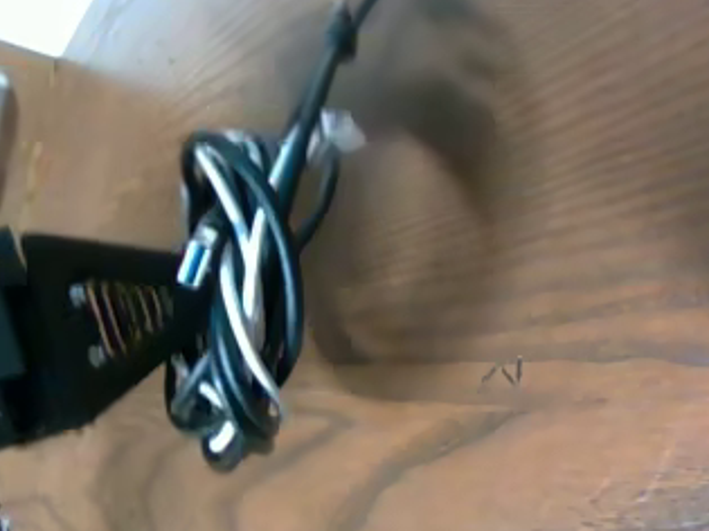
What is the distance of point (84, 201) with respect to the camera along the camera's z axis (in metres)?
0.689

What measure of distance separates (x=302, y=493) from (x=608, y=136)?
17.2 cm

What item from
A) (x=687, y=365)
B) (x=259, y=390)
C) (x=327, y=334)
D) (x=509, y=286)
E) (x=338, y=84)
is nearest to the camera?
(x=687, y=365)

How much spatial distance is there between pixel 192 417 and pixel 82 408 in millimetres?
36

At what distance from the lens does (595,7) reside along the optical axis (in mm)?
197

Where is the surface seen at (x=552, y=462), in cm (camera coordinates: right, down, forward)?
(4.9, 4.9, 18.2)

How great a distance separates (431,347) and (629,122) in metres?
0.089

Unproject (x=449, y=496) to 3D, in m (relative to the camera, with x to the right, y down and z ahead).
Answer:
(0.027, 0.066, 0.210)

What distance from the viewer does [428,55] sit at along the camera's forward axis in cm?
25.8

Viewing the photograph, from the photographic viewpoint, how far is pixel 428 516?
216 mm

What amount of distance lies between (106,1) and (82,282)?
656 mm

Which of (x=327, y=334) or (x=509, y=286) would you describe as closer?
(x=509, y=286)

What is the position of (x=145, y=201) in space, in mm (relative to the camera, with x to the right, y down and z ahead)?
(-151, -46, 523)

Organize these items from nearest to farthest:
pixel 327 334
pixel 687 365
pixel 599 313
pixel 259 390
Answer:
pixel 687 365 < pixel 599 313 < pixel 259 390 < pixel 327 334

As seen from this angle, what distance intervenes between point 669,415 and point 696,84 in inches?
2.95

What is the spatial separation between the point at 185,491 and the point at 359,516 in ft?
0.502

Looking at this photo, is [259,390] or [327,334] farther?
[327,334]

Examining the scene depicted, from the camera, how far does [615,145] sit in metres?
0.184

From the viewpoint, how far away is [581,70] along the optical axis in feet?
0.648

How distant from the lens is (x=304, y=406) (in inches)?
11.31

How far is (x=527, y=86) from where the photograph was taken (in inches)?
8.40

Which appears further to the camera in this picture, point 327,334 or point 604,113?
point 327,334

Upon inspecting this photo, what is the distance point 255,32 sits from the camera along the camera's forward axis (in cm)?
40.5
